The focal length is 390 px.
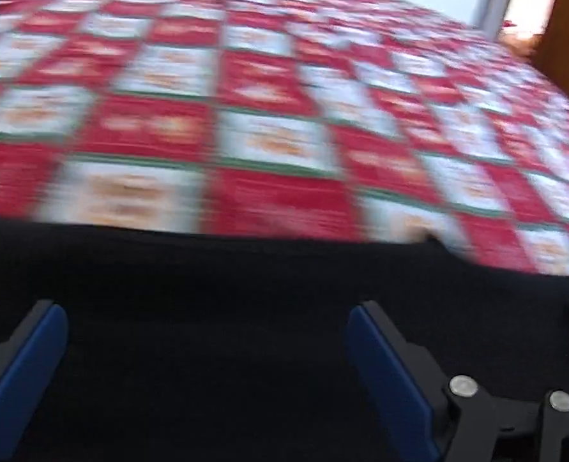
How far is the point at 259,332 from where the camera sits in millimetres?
160

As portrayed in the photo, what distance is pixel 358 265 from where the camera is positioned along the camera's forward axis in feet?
0.65

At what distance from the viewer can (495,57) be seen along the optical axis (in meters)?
0.98

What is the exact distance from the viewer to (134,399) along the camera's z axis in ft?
0.40

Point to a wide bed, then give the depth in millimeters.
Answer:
[280,120], 326 millimeters

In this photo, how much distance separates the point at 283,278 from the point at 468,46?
1.13 metres

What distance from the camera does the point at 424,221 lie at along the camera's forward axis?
0.912 ft

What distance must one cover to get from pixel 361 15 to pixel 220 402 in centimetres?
96.6

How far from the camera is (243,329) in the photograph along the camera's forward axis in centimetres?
15.8

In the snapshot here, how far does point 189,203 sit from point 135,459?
5.80 inches

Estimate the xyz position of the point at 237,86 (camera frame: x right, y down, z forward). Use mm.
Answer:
(-42, -141, 362)

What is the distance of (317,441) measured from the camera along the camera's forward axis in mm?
141

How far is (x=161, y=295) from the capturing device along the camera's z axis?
15.2 centimetres

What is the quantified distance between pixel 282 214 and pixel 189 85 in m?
0.19

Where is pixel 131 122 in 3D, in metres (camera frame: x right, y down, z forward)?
(-0.114, -0.082, 0.271)

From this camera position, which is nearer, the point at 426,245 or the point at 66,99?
the point at 426,245

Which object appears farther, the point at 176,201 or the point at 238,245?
the point at 176,201

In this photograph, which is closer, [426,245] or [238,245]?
[238,245]
